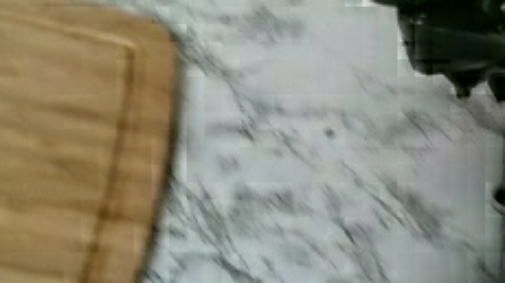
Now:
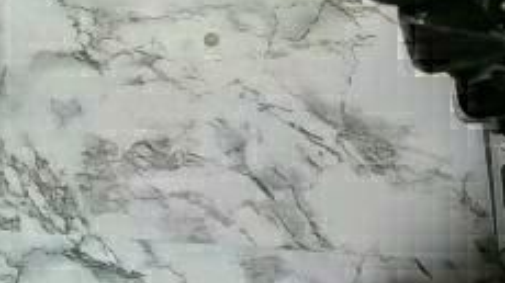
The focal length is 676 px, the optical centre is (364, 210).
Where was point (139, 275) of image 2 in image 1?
[260, 281]
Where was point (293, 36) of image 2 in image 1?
[383, 139]
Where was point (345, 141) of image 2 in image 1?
[408, 213]
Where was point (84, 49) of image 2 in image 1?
[245, 126]
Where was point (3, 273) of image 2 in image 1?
[170, 265]
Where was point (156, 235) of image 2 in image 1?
[275, 256]
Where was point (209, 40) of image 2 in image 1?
[328, 133]
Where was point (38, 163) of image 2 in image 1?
[204, 196]
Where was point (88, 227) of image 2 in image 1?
[232, 244]
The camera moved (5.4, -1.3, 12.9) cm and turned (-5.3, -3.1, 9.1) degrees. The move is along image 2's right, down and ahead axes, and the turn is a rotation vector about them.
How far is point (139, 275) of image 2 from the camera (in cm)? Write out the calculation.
In image 1: (260, 281)
Lens distortion: small
Corrected for the turn = (260, 281) rotated by (5.3, 3.1, -9.1) degrees = (305, 231)
Shift in x = 305 - 139 = 166 px
Pixels from centre = 305 - 364 = -59 px
Depth = (focal length * move right - pixels from centre * move ahead) / shift = (676 * 5.4 - (-59) * 12.9) / 166 = (3650.4 - (-761.1)) / 166 = 4411.5 / 166 = 26.6 cm
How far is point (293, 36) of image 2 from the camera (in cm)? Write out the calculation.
In image 1: (383, 139)
Lens distortion: small
Corrected for the turn = (383, 139) rotated by (5.3, 3.1, -9.1) degrees = (403, 70)
Shift in x = 403 - 293 = 110 px
Pixels from centre = 403 - 364 = 39 px
Depth = (focal length * move right - pixels from centre * move ahead) / shift = (676 * 5.4 - 39 * 12.9) / 110 = (3650.4 - 503.1) / 110 = 3147.3 / 110 = 28.6 cm
